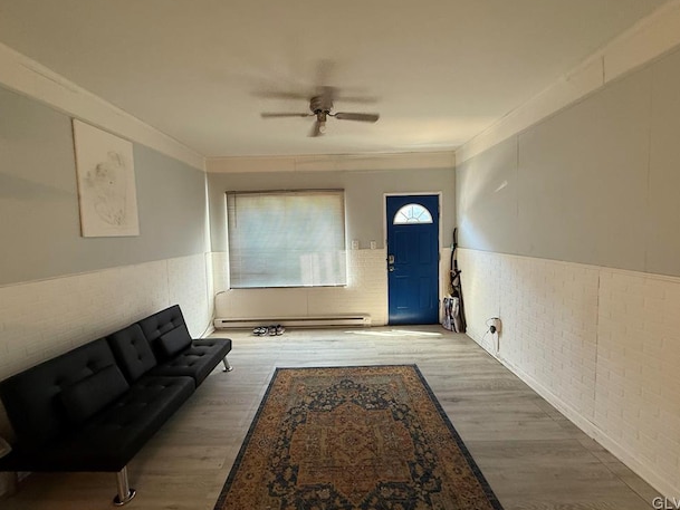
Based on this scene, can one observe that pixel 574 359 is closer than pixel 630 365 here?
No

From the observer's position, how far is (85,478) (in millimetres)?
2025

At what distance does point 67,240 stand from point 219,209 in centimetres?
268

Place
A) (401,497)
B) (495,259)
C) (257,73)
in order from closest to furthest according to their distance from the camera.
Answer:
(401,497) → (257,73) → (495,259)

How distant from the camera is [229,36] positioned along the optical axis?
1.84 m

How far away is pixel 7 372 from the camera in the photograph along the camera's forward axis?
1.89 m

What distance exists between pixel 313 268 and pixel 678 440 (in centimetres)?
404

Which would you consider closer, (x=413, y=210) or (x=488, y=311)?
(x=488, y=311)

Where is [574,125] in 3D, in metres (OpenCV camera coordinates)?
(1.77, -0.98, 2.35)

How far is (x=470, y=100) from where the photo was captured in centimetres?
289

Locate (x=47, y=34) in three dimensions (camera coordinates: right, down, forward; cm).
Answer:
(-168, -127, 178)

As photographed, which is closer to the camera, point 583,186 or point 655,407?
point 655,407

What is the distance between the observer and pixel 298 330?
4906 millimetres

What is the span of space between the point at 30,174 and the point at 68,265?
0.67 m

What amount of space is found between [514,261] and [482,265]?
2.52 ft

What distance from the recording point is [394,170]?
16.1ft

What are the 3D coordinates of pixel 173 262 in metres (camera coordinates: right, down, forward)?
(-2.04, 0.09, 3.85)

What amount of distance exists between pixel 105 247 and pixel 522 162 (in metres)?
3.91

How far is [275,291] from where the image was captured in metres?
5.00

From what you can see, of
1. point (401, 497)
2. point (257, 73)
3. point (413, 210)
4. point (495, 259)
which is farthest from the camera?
point (413, 210)

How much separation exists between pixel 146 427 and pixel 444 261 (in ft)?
13.9

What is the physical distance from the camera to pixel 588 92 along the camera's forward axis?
86.5 inches

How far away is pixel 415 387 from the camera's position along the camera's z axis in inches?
119
